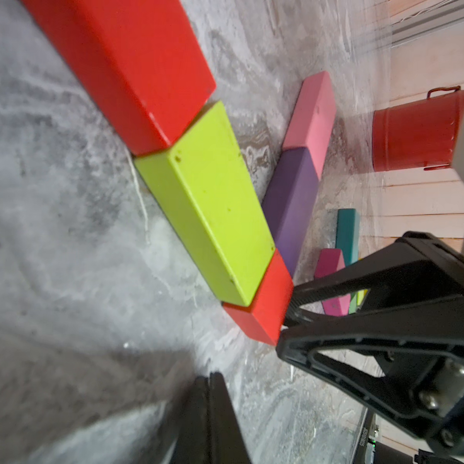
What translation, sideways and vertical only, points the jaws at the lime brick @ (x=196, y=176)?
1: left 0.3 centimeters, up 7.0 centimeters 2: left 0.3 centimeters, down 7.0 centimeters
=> 1: left 0.3 centimeters, up 7.0 centimeters
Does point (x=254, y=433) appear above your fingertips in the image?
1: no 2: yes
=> 1: no
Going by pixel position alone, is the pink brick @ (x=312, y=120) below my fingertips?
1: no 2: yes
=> 1: no
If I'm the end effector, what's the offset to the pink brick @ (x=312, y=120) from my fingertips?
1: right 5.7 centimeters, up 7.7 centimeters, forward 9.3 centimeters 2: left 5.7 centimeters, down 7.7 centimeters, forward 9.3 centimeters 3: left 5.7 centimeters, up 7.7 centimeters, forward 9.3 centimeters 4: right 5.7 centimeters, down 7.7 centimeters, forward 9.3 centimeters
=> 1: right 5.7 centimeters, up 7.7 centimeters, forward 9.3 centimeters
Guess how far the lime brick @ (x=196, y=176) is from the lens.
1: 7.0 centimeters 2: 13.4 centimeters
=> 1: 7.0 centimeters
